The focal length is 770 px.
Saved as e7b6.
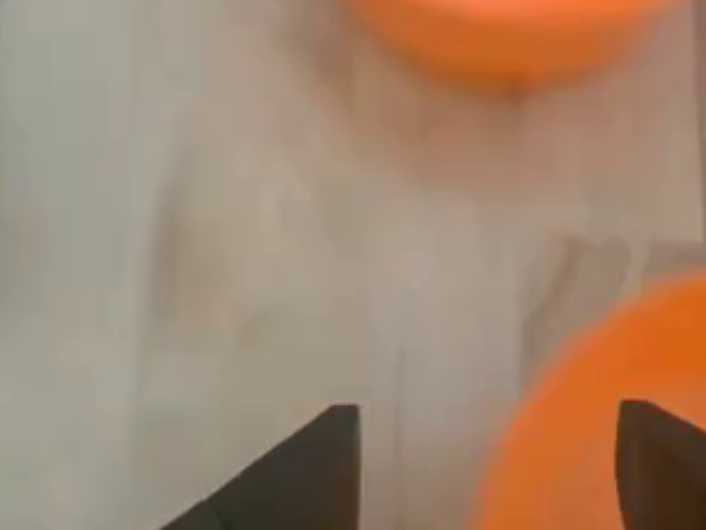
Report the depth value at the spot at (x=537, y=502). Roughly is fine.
162 mm

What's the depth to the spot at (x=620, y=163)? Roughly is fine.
194 mm

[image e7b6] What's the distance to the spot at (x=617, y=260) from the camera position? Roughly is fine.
186 mm

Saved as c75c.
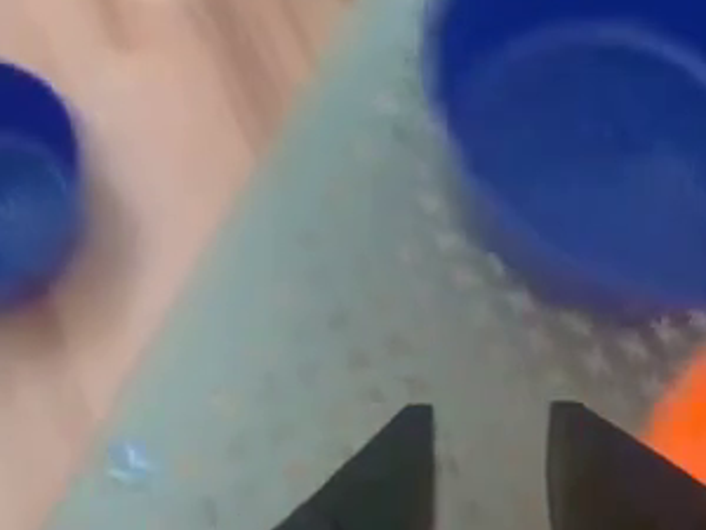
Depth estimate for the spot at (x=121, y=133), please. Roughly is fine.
396 mm

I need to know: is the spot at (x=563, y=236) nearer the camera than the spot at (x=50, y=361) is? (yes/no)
yes

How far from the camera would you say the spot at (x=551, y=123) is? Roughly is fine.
220 mm

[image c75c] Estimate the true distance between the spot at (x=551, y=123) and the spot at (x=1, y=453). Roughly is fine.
264 mm

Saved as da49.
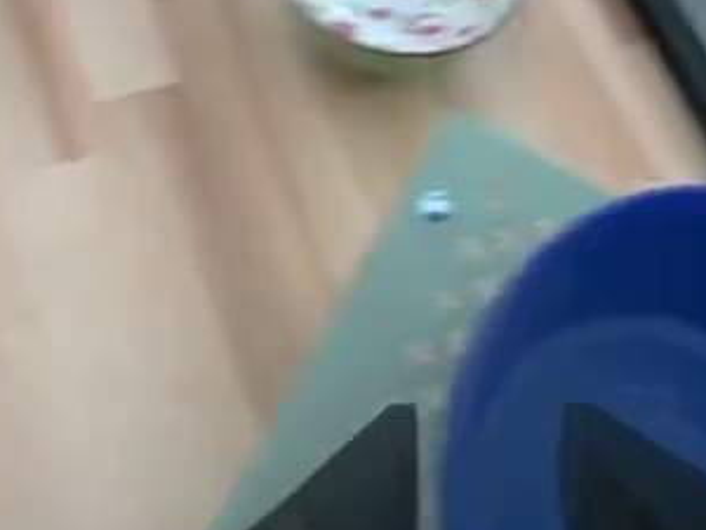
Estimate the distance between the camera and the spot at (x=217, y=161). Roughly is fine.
370 mm

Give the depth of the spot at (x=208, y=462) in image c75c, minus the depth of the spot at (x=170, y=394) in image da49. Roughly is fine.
-145 mm

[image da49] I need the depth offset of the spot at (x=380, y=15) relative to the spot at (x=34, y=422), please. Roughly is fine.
74 mm

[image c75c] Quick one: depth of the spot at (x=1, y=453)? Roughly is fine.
332 mm

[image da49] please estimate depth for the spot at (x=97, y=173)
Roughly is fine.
360 mm

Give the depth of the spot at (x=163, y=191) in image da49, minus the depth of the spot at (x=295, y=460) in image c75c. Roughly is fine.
179 mm

